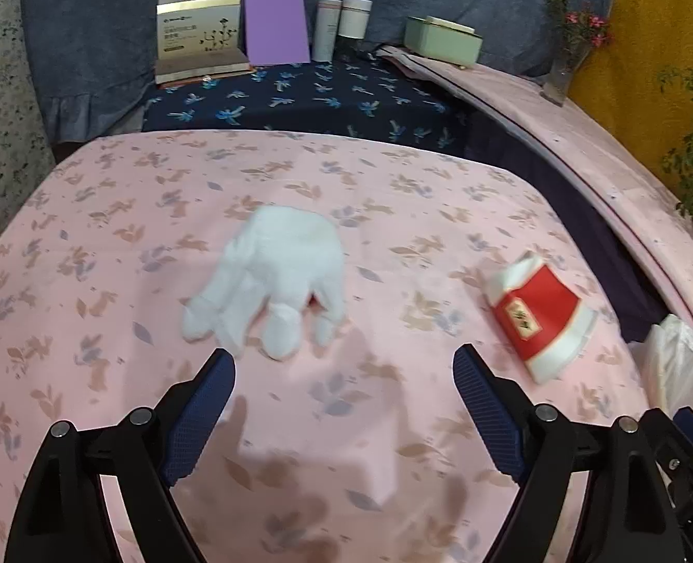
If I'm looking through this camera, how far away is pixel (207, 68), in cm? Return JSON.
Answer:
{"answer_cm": 50.8}
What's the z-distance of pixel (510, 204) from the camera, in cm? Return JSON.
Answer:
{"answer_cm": 33.7}
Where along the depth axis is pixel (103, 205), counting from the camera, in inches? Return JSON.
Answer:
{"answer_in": 9.5}
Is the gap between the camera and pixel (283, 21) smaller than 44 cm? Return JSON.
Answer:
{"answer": false}
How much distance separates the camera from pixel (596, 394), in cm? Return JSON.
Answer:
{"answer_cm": 19.1}
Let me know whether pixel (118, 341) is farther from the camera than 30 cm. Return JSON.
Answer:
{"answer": false}
